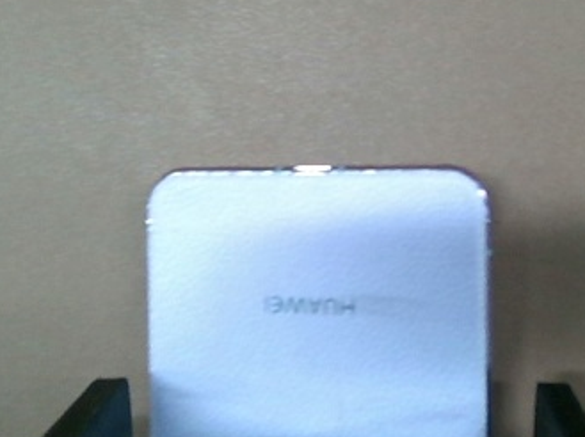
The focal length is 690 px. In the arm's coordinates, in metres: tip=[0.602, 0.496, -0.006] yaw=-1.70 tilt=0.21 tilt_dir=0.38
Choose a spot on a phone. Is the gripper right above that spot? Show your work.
Phone: pixel (319, 352)
Spot straight below the gripper: (339, 400)
Error right in the picture ≈ -0.002 m
Error up in the picture ≈ 0.015 m
Picture right, in the arm's axes = (cos(yaw), sin(yaw)) = (cos(-1.70), sin(-1.70)) = (-0.129, -0.992)
Picture up, in the arm's axes = (-sin(yaw), cos(yaw)) = (0.992, -0.129)
Move = error right × picture right + error up × picture up = -0.002 × (-0.129, -0.992) + 0.015 × (0.992, -0.129) = (0.015, 0.000) m
Goal = tip + move = (0.602, 0.496) + (0.015, 0.000) = (0.617, 0.496) m
Distance to move = √(0.015² + 0.000²) = 0.015 m
Lined up (within 0.02 m)? 0.015 < 0.02, so yes
